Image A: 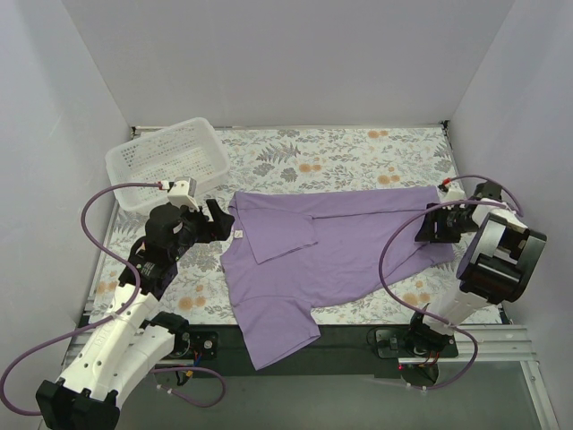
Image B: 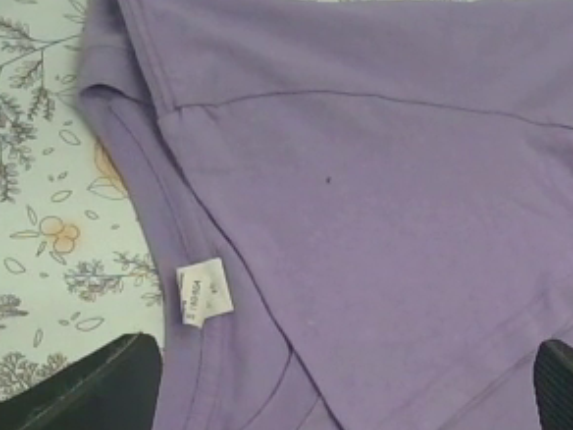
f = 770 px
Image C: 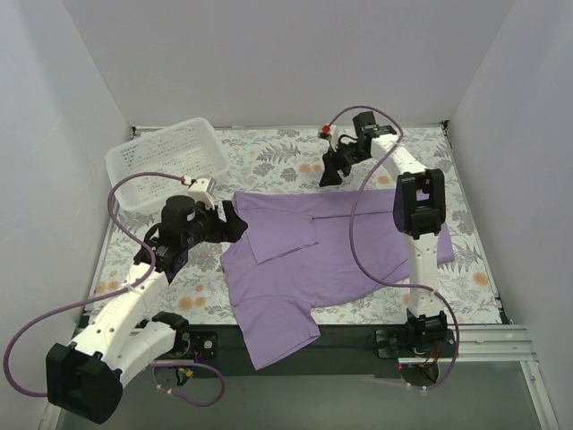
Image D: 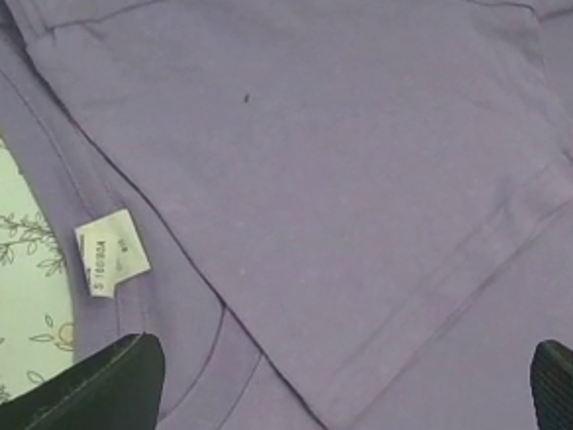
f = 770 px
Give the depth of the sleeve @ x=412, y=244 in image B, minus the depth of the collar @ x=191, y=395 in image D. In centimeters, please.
9.1

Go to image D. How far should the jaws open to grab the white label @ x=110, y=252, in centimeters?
2.3

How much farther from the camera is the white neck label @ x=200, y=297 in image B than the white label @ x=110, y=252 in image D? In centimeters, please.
4.9

